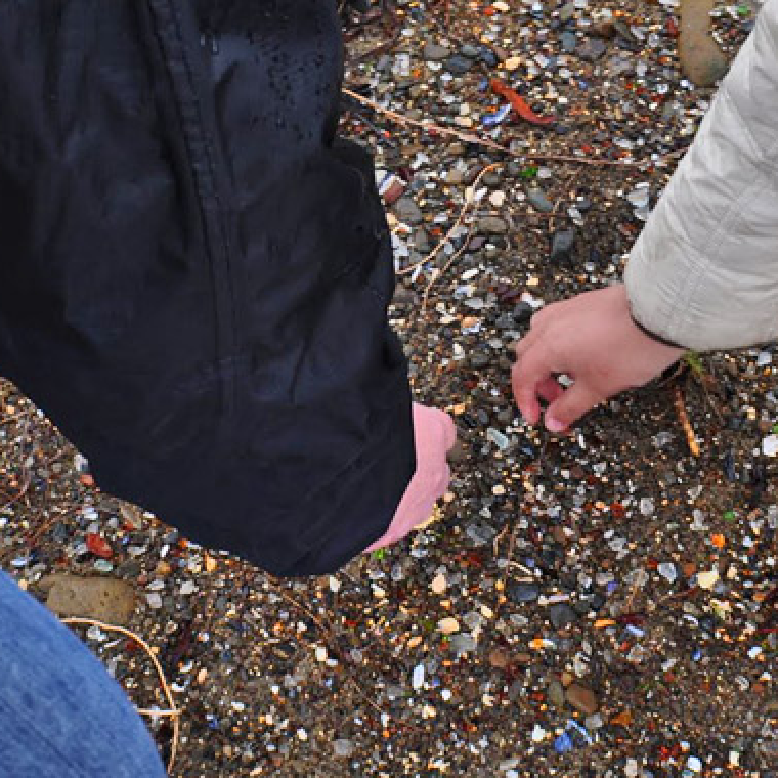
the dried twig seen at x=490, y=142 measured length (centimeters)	22.0
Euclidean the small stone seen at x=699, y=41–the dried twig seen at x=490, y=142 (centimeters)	16.4
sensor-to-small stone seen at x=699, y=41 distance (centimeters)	104.0
